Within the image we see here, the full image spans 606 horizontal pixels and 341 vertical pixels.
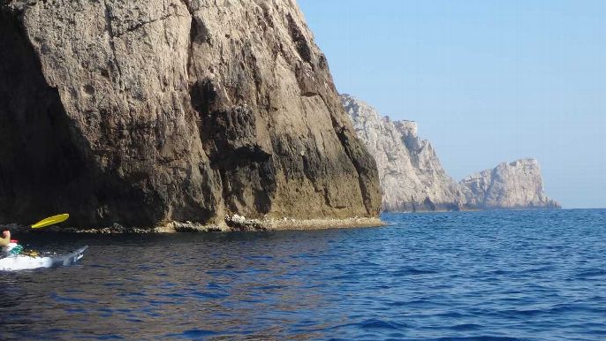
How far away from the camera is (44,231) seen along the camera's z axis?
42.3 m

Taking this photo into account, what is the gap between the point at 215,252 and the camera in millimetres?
28379

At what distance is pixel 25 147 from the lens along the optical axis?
4145cm

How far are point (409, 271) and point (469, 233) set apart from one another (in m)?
28.0

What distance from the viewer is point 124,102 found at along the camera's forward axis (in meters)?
38.3

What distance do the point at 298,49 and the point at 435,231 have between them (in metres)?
15.4

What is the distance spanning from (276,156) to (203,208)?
5652 millimetres

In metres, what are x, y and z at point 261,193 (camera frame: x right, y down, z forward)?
(-2.34, 1.25, 43.52)

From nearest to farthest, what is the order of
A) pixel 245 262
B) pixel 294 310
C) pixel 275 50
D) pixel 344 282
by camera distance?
1. pixel 294 310
2. pixel 344 282
3. pixel 245 262
4. pixel 275 50

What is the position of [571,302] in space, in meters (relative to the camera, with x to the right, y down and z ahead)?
(5.18, 2.54, 15.31)

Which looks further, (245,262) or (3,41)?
(3,41)

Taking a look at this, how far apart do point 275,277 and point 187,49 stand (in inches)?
955

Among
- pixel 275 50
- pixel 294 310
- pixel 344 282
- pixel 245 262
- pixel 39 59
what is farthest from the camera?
pixel 275 50

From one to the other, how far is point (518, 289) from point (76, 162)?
2835 centimetres

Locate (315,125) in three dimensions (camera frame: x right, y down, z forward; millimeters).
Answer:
(769, -2709, 47332)

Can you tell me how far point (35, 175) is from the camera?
41.7 metres

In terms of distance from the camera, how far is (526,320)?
1358 centimetres

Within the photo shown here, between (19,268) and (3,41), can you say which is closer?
(19,268)

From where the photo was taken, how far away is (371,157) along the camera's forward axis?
5027 centimetres

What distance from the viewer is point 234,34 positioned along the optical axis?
1738 inches

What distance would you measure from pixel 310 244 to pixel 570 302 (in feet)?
58.3

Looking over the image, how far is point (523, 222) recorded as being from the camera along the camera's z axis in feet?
244

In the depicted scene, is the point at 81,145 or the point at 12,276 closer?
the point at 12,276
